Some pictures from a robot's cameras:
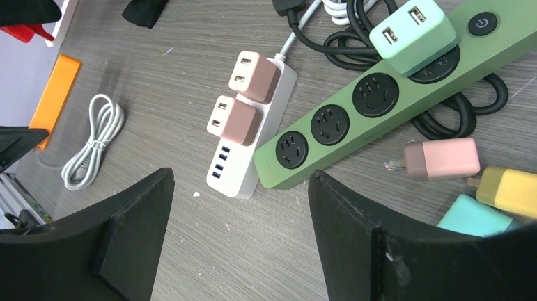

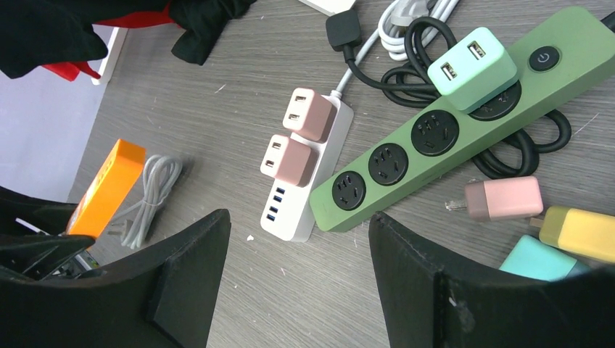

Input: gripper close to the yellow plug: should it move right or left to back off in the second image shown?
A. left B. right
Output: A
